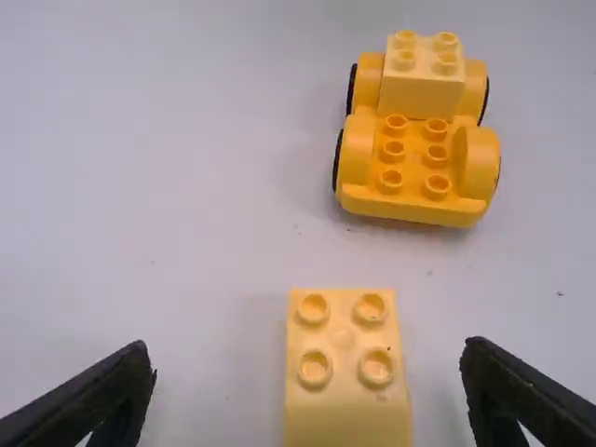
TCP delta to the paler block seen at <346, 391> ... right: 1 centimeter, down: 0 centimeters, back: 1 centimeter
